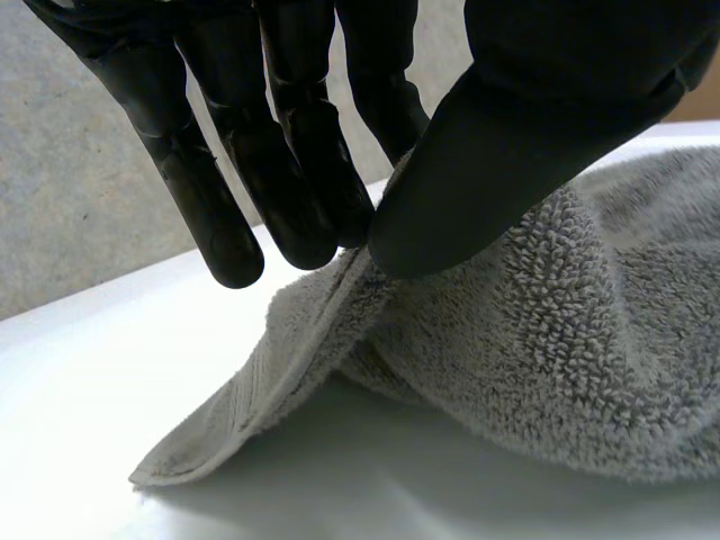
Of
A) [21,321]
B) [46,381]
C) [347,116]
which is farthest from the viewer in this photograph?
[347,116]

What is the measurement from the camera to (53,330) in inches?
21.25

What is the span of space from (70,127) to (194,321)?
0.36 m

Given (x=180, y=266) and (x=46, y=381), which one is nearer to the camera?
(x=46, y=381)

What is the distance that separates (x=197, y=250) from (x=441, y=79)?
575 mm

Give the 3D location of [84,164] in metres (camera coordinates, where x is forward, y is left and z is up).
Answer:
(0.619, 0.390, 0.154)

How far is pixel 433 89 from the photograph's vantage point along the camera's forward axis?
2.867 ft

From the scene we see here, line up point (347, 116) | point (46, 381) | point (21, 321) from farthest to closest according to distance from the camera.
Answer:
point (347, 116)
point (21, 321)
point (46, 381)

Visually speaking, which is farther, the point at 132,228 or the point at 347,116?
the point at 347,116

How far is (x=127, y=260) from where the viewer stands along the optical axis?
67.3cm

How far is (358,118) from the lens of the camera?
0.81 meters

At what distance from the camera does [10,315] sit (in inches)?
24.12

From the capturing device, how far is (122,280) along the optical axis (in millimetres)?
652

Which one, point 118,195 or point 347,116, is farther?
point 347,116

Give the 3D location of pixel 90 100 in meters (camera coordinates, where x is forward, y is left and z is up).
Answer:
(0.606, 0.374, 0.240)

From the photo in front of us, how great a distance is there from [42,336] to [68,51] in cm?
37.7

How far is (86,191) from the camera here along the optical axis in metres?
0.63

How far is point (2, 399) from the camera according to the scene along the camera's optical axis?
0.41m

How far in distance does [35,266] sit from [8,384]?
244 mm

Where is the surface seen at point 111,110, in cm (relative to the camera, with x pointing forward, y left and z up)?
(62.0, 35.3, 23.1)

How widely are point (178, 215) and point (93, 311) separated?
196 mm

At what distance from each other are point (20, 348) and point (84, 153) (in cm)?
27.7

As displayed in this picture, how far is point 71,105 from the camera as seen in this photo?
0.60 m
